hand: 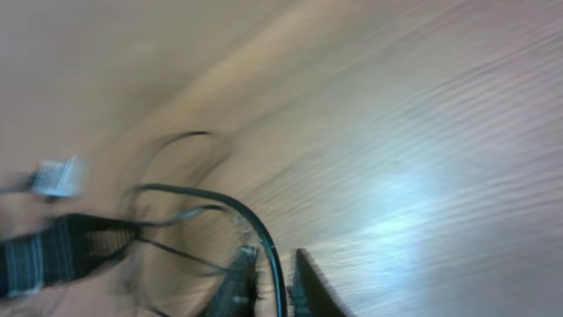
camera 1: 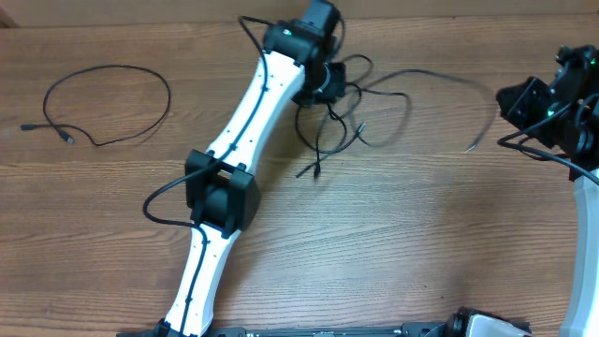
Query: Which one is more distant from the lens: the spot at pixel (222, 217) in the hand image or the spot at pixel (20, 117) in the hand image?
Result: the spot at pixel (20, 117) in the hand image
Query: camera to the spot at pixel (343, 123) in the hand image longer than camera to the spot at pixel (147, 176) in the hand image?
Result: no
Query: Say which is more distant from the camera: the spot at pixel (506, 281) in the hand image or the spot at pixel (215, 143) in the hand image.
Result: the spot at pixel (215, 143) in the hand image
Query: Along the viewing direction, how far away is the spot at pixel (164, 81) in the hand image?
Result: 555 millimetres
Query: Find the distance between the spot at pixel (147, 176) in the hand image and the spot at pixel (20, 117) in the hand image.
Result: 252 millimetres
